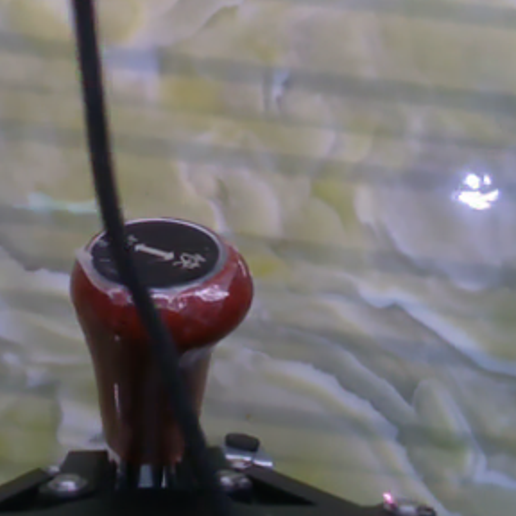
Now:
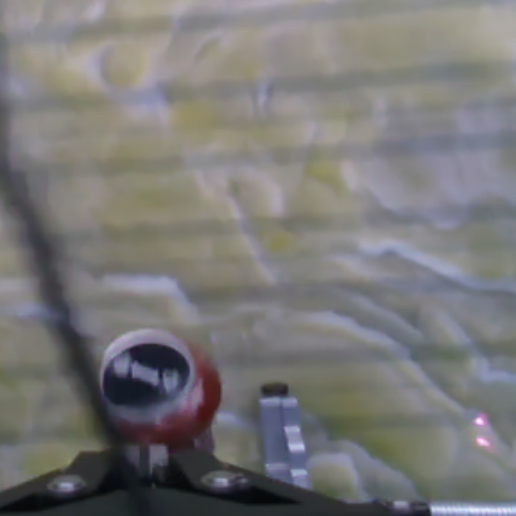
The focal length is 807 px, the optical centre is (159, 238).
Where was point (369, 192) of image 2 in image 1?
[385, 229]
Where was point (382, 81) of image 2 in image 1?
[423, 98]
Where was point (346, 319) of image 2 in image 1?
[327, 379]
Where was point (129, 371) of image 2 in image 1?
moved
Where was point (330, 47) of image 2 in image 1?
[370, 44]
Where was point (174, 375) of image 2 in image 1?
moved
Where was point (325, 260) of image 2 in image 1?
[315, 302]
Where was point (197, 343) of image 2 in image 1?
hidden
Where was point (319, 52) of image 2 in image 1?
[356, 48]
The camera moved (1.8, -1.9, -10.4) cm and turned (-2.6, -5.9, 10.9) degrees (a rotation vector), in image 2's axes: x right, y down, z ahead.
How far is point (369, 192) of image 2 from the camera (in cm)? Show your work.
In image 1: (385, 229)
Lens distortion: small
Corrected for the turn = (385, 229) rotated by (2.6, 5.9, -10.9) degrees = (468, 139)
Disparity in x = 468 - 369 = 99 px
Pixels from centre = 468 - 159 = 309 px
Depth = (focal length * move right - pixels from centre * move ahead) / disparity = (807 * 1.8 - 309 * (-10.4)) / 99 = (1452.6 - (-3213.6)) / 99 = 4666.2 / 99 = 47.1 cm
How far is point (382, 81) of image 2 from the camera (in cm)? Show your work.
In image 1: (423, 98)
Lens distortion: small
Corrected for the turn = (423, 98) rotated by (2.6, 5.9, -10.9) degrees = (484, -4)
Disparity in x = 484 - 382 = 102 px
Pixels from centre = 484 - 159 = 325 px
Depth = (focal length * move right - pixels from centre * move ahead) / disparity = (807 * 1.8 - 325 * (-10.4)) / 102 = (1452.6 - (-3380)) / 102 = 4832.6 / 102 = 47.4 cm
